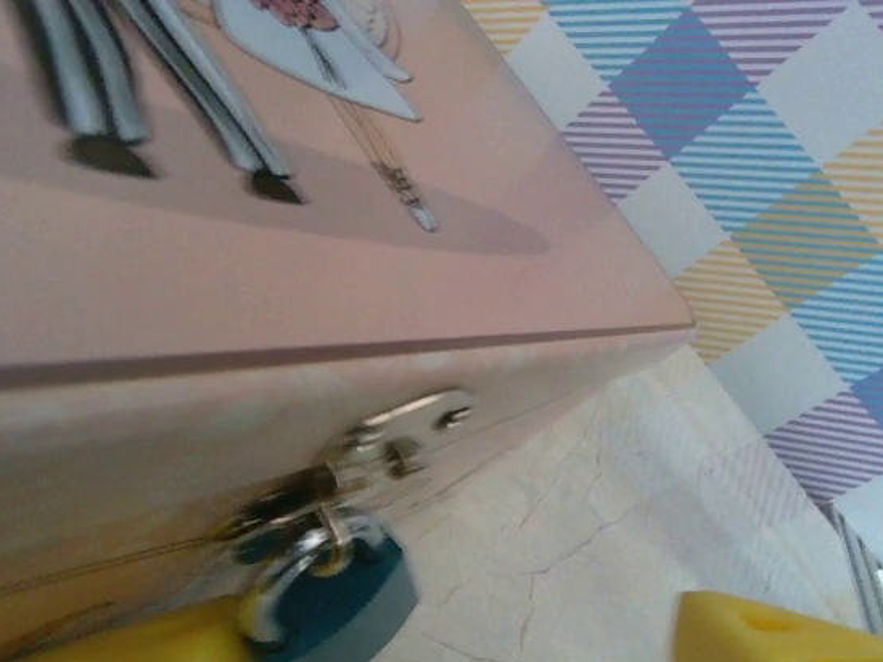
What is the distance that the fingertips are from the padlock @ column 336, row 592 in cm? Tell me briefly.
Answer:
Approximately 2.0 cm.
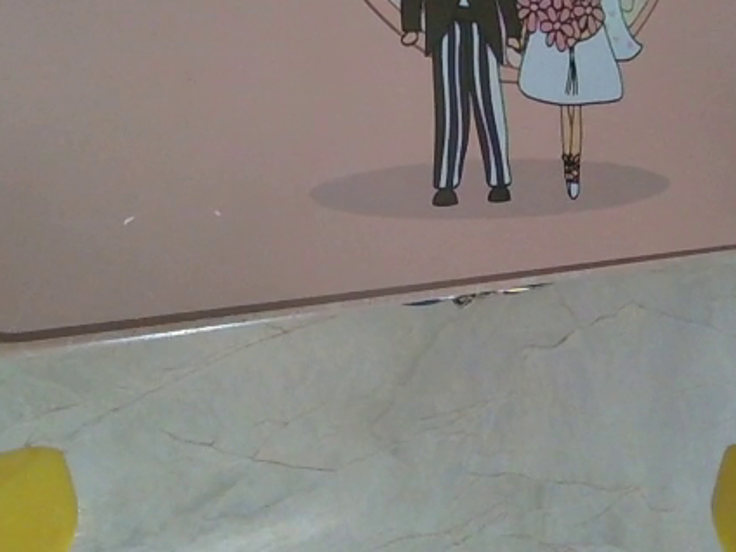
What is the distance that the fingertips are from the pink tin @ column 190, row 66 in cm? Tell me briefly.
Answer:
Approximately 7.3 cm.
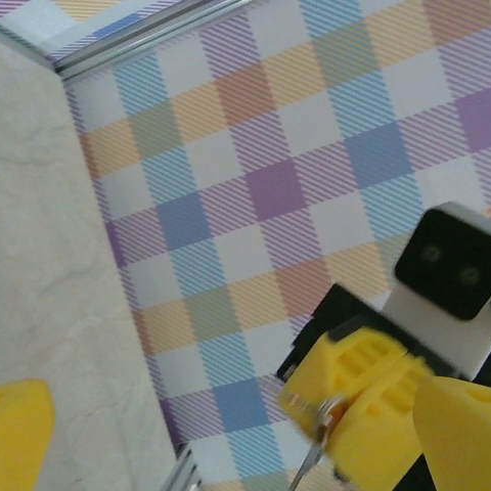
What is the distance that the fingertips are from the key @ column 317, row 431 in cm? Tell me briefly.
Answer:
Approximately 4.9 cm.
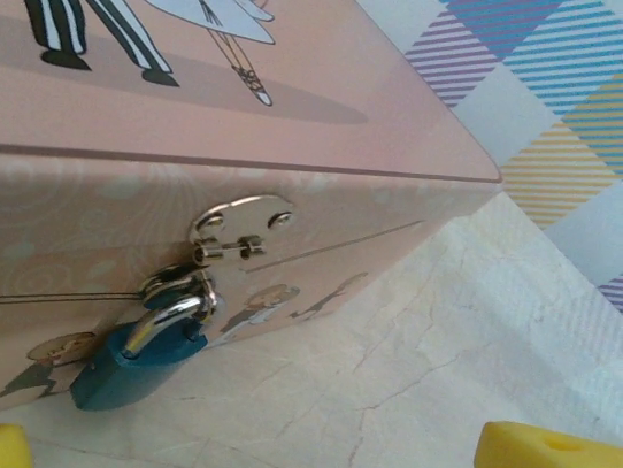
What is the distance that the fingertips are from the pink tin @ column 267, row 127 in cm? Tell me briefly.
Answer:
Approximately 6.3 cm.
